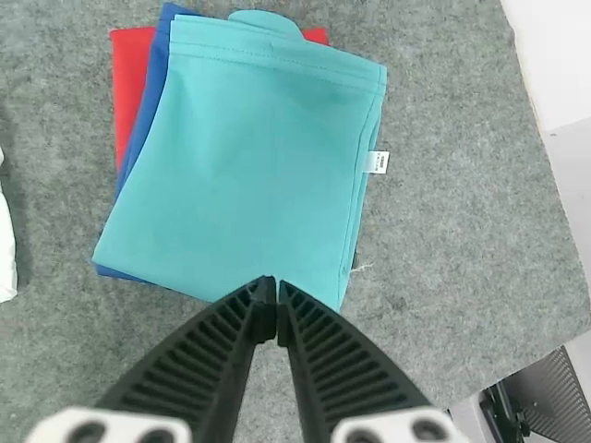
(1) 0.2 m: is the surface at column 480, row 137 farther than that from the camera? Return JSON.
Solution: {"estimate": true}
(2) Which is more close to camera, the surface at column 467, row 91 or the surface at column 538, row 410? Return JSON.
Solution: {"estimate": "surface at column 467, row 91"}
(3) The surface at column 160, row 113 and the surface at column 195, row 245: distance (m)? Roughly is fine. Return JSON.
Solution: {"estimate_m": 0.08}
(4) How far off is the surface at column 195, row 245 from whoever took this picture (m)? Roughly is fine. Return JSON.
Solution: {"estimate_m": 0.24}
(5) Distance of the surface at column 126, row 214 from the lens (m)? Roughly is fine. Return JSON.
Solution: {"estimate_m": 0.24}
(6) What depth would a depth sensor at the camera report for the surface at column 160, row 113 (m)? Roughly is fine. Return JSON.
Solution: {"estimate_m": 0.25}
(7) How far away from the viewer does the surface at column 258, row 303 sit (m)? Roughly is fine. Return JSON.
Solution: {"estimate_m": 0.12}
